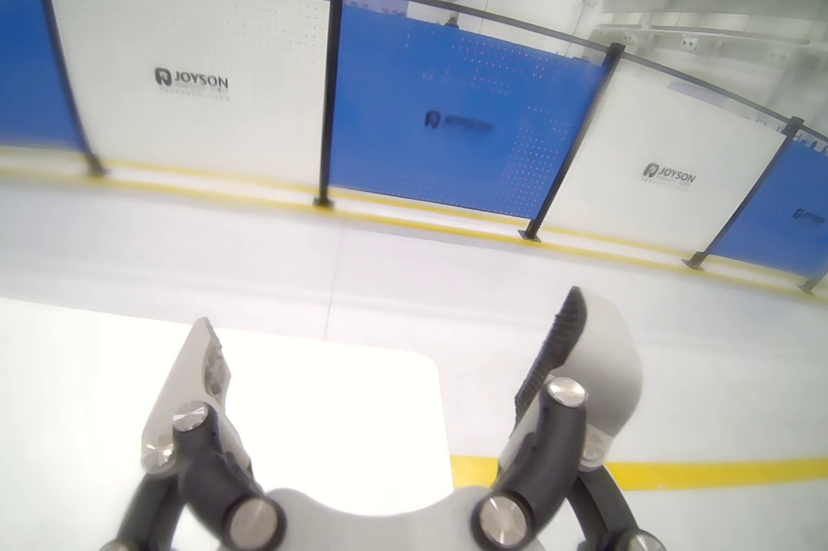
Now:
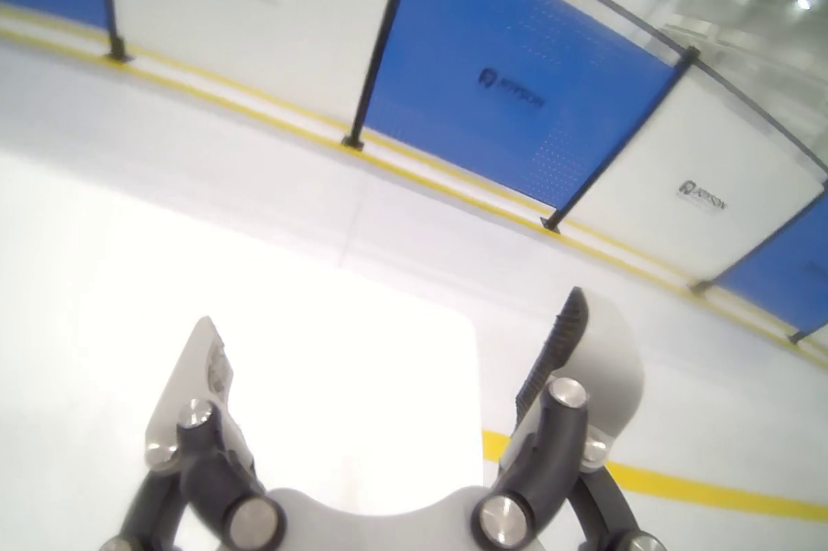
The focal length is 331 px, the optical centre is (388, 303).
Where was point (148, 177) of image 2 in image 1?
[136, 277]
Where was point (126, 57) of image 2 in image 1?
[103, 172]
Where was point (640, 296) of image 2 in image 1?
[636, 283]
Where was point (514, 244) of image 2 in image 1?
[497, 262]
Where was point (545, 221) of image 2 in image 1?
[523, 233]
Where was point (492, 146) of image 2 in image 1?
[454, 177]
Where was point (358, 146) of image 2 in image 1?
[329, 205]
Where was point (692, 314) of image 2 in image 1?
[694, 288]
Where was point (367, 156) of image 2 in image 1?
[339, 212]
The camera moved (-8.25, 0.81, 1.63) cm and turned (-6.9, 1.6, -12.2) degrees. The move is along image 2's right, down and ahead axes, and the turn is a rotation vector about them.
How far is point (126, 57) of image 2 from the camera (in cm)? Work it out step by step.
Match in image 1: (103, 172)
Lens distortion: too large to triangulate
Estimated depth ≈ 178.7 cm
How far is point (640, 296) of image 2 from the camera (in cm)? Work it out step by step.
Match in image 1: (636, 283)
Lens distortion: too large to triangulate
Estimated depth ≈ 203.0 cm
